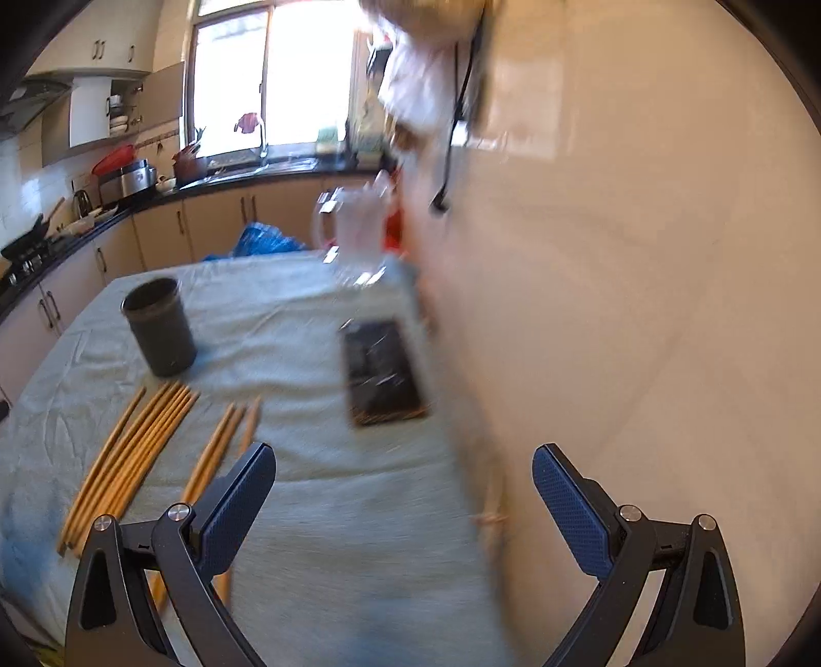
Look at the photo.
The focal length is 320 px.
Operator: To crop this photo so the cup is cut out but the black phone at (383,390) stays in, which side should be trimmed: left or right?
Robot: left
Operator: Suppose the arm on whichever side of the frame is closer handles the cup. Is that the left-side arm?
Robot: yes
